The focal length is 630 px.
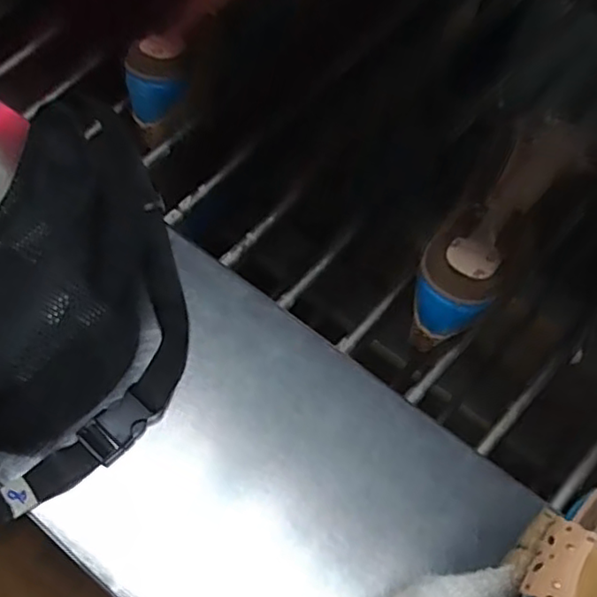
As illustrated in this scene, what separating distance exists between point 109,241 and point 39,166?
0.08 meters

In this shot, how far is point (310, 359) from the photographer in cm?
46.9

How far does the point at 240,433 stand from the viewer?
0.43 m

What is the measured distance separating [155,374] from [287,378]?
0.10m

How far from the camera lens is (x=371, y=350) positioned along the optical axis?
37.00 inches

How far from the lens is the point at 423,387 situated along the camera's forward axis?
0.52 meters

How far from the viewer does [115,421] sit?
40.8 cm

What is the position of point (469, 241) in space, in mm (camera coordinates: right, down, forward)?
(121, -32, 527)

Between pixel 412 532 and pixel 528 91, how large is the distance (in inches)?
33.57

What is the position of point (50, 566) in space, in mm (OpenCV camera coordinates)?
(-464, 503, 1048)

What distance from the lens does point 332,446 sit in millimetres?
430

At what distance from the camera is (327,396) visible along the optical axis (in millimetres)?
453

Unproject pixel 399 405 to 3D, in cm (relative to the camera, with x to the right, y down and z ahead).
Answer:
(6.8, 8.1, 45.9)

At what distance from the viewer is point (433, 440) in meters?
0.45

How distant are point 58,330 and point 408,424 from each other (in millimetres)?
245

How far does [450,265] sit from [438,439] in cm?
13.2

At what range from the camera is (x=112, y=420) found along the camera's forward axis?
16.03 inches
